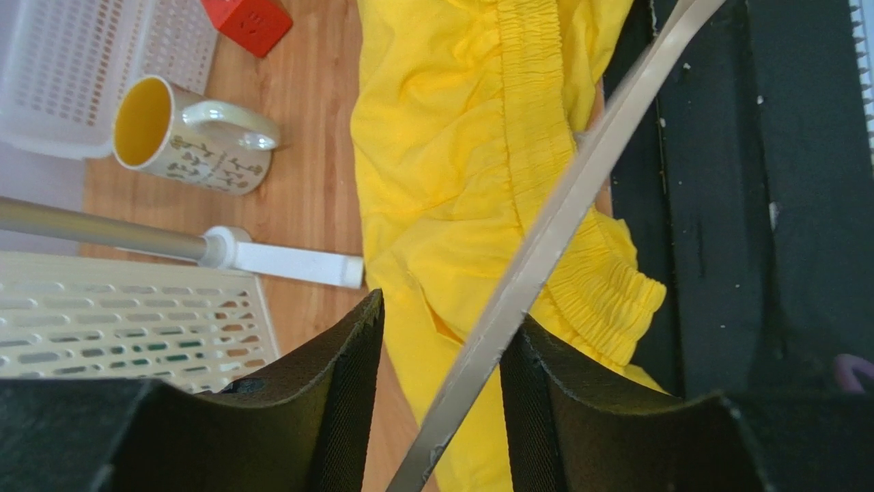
Q1. Could you work out how far sideways the hand must move to line up with the mug?
A: left 22.8 cm
B: right 22.8 cm
A1. A: left 22.8 cm

Q2. If the hand keeps moving straight where it points, how far until the fingertips are level with the yellow cloth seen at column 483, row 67?
A: 14.1 cm
B: 26.7 cm
C: 3.9 cm
D: 7.4 cm
A2. B: 26.7 cm

Q3. how much left or right till im lined up with the yellow cloth
A: left 3.2 cm
B: right 3.2 cm
A3. B: right 3.2 cm

Q4. Tell me the distance from the viewpoint to the mug.
A: 19.1 cm
B: 39.3 cm
A4. B: 39.3 cm

